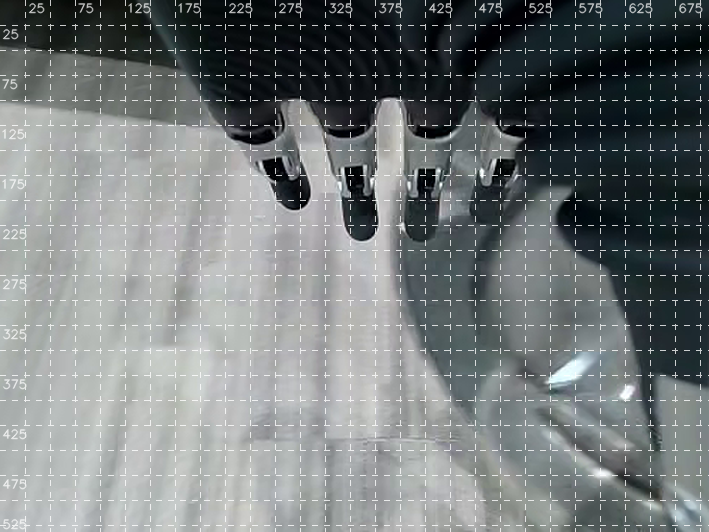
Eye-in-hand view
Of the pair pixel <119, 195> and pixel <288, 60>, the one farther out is pixel <119, 195>.
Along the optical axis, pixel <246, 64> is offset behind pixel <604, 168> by 2 cm.
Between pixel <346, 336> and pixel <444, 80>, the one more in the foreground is pixel <444, 80>.
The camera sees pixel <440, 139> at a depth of 12 cm.
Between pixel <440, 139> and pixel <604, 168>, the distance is 7 cm.
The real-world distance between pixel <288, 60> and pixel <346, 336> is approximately 56 cm.
